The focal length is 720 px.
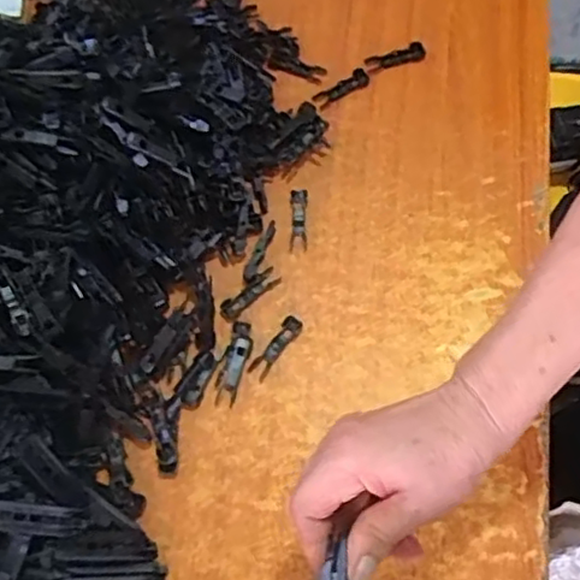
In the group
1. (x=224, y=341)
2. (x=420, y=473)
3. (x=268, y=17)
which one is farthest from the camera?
(x=268, y=17)

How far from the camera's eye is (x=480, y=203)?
0.61 meters

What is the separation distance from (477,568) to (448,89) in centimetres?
40.5

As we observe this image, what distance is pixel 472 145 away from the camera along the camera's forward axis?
63.5 cm

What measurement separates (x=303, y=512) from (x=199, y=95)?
358 mm

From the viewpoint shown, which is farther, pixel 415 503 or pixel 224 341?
pixel 224 341

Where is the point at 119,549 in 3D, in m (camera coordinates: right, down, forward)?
(-0.116, 0.177, 0.489)

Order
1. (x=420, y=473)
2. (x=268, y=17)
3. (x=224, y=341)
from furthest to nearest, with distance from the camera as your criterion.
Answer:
(x=268, y=17) > (x=224, y=341) > (x=420, y=473)

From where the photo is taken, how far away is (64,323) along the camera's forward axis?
0.52 m

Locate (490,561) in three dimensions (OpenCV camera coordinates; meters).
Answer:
(0.138, 0.187, 0.499)

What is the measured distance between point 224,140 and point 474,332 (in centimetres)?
25.3

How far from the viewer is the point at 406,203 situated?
2.004ft

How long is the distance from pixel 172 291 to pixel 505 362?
0.30 metres

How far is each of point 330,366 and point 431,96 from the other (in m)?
0.27

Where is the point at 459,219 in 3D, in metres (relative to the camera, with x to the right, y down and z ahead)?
(0.140, -0.058, 0.604)

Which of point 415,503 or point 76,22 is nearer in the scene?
point 415,503

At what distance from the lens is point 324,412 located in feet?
1.78

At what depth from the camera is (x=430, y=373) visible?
0.55 meters

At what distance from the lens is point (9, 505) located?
461 millimetres

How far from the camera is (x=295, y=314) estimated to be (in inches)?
22.66

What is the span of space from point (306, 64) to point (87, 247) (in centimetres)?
27.3

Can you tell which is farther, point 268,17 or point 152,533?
point 268,17

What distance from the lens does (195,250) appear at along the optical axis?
580mm
